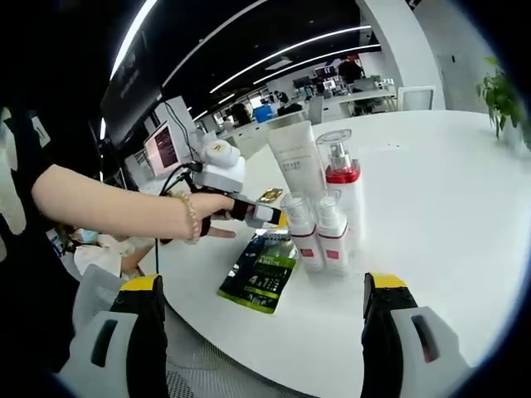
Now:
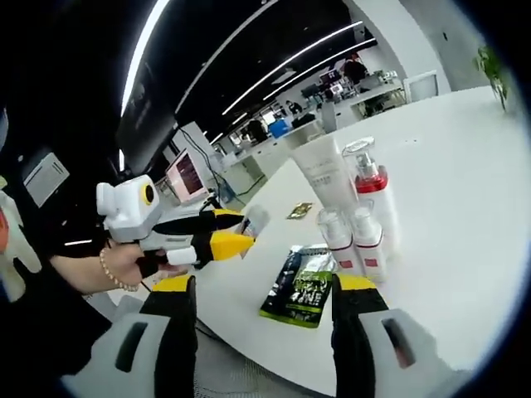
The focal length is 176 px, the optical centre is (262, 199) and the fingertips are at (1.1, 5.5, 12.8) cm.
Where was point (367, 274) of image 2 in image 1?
[327, 266]
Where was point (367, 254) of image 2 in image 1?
[329, 245]
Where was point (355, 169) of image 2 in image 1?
[327, 159]
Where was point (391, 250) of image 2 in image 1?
[355, 245]
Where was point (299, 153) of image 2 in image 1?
[273, 136]
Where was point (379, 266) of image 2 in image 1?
[341, 259]
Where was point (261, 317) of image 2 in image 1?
[219, 297]
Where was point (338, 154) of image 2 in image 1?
[312, 141]
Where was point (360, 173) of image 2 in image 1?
[332, 163]
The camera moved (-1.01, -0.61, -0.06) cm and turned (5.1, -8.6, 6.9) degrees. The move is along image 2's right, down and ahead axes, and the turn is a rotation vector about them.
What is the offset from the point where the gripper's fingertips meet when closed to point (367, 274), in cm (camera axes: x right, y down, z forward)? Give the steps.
Same point in image 1: (327, 266)
Lens distortion: too large to triangulate
Depth by eye: about 17.9 cm
Right of the camera: about 13.2 cm
Down from the camera: about 9.5 cm
From the fingertips = (right, down, depth) - fingertips = (13.2, 9.5, 17.9) - (1.1, 5.5, 12.8) = (12.1, 4.0, 5.1) cm
Would the fingertips close on that exact spot? no
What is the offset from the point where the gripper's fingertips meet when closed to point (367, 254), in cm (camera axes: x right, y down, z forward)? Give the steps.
Same point in image 1: (329, 245)
Lens distortion: too large to triangulate
Depth by eye: about 15.9 cm
Right of the camera: about 11.4 cm
Down from the camera: about 5.9 cm
From the fingertips = (right, down, depth) - fingertips = (11.4, 5.9, 15.9) - (1.1, 5.5, 12.8) = (10.3, 0.4, 3.1) cm
Would the fingertips close on that exact spot? no
